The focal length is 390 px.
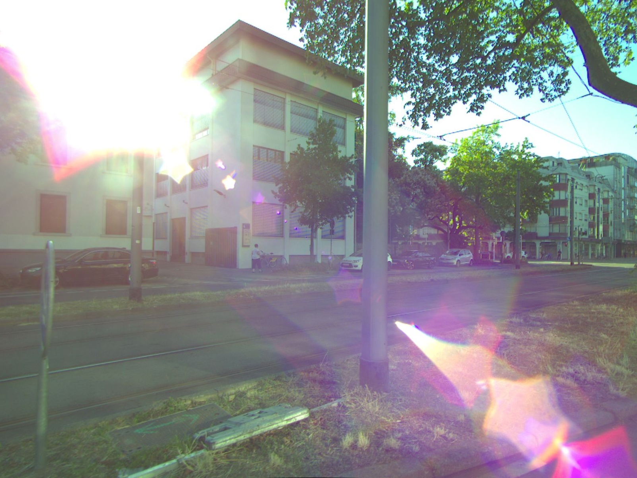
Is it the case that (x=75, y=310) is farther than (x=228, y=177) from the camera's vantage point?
No

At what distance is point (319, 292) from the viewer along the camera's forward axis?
484 inches

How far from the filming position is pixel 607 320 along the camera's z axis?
6797 millimetres

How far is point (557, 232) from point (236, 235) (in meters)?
63.0

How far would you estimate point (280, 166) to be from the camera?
24.3 meters

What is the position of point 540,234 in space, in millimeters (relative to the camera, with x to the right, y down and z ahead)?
(39585, -703, 70139)

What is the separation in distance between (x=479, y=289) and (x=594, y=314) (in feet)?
20.6

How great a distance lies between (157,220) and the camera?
36.3 m

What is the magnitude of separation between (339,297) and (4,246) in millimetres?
16103

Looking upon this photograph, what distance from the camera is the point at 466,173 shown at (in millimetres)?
38292

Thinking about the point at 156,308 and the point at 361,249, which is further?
the point at 156,308

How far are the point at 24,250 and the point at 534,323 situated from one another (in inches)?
819

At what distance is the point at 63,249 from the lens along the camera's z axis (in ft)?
63.0

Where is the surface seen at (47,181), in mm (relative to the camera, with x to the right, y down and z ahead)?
(-12991, -2676, 18703)

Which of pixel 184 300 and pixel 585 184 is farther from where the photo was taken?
pixel 585 184

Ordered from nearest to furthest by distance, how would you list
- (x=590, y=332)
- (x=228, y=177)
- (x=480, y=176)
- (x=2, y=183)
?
1. (x=590, y=332)
2. (x=2, y=183)
3. (x=228, y=177)
4. (x=480, y=176)

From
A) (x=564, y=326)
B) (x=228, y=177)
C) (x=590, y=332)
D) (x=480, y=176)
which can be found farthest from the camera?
(x=480, y=176)

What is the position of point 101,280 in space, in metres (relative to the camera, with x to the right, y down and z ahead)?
(-9.02, 1.65, 16.17)

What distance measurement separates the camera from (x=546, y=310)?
7993 mm

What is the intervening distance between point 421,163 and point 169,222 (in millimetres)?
25414

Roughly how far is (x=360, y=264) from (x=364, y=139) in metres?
1.12

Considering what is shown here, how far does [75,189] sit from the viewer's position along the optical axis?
19474 millimetres

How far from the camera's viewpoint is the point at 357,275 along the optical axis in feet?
12.1
